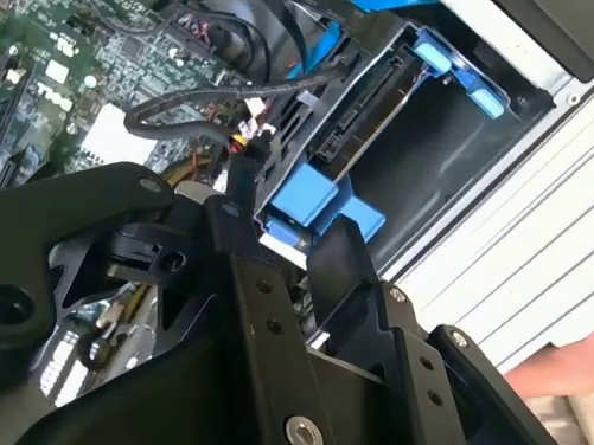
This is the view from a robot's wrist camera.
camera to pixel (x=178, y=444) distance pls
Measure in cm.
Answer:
6.3 centimeters or so.
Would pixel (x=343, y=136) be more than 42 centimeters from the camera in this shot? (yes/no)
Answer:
no
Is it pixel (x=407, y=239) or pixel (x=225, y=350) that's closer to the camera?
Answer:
Pixel (x=225, y=350) is nearer.
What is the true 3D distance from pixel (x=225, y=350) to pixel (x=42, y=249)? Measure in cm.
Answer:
About 3.5 centimeters apart.
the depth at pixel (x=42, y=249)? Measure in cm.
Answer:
Pixel (x=42, y=249) sits about 7.4 centimeters away.
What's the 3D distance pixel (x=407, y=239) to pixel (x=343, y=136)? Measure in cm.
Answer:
I'd say 6.2 centimeters.
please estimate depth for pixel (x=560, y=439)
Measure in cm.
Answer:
Looks like 62.3 centimeters.
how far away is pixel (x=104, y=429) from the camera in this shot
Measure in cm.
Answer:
It's 5.9 centimeters away.
